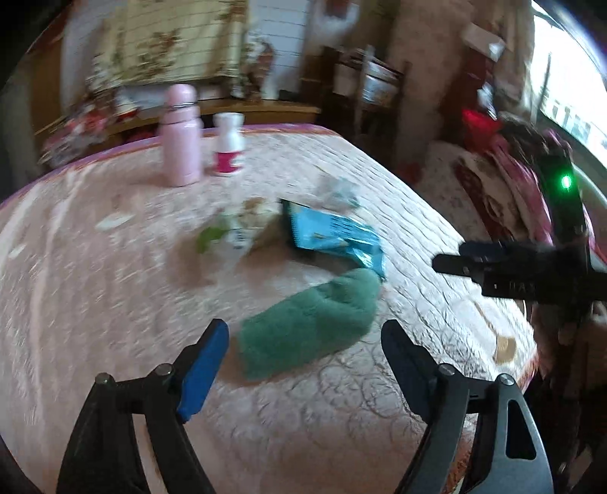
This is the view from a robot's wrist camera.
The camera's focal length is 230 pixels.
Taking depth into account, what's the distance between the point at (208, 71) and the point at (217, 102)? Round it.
approx. 23 centimeters
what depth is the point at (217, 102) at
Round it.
approx. 114 centimeters
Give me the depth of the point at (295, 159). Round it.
approx. 45 centimeters
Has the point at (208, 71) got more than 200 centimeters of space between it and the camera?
no
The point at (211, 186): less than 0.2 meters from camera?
no
